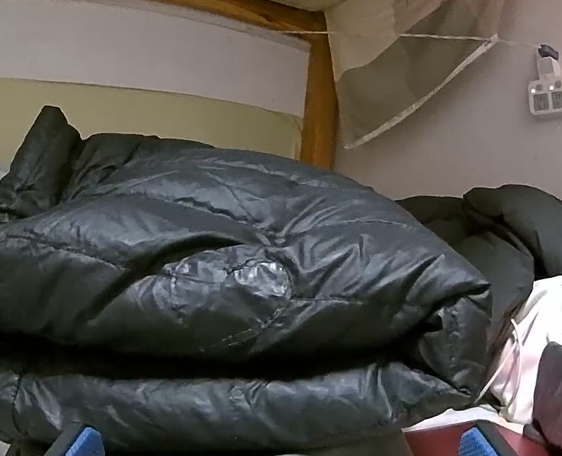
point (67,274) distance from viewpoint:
14 centimetres
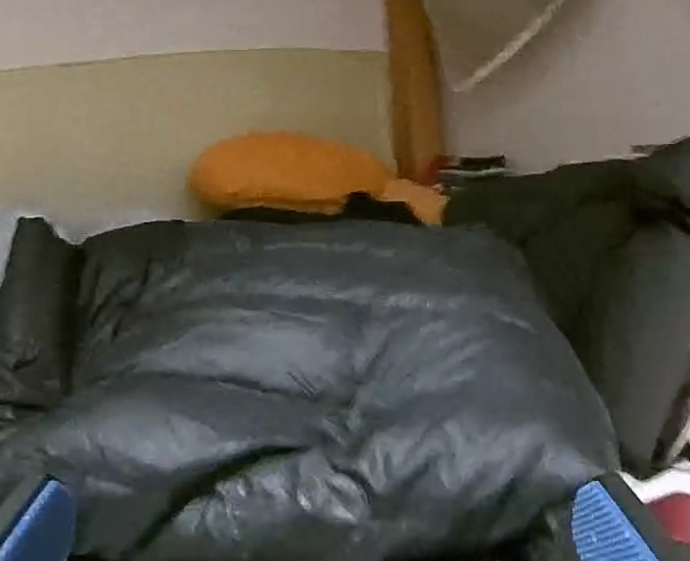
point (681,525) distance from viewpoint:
34 centimetres
